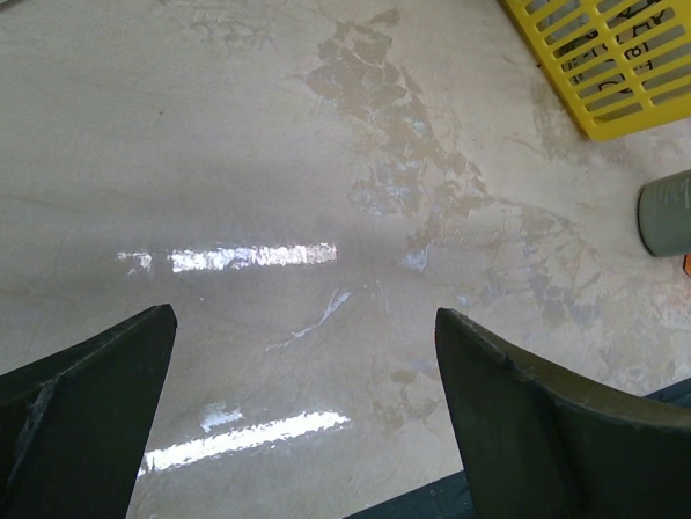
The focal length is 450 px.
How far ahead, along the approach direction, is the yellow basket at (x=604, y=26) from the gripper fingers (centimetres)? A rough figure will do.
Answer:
28
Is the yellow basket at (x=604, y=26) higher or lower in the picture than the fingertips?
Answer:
higher
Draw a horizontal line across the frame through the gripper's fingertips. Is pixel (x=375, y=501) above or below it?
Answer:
below
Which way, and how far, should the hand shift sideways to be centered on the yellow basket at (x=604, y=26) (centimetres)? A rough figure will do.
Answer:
23 right
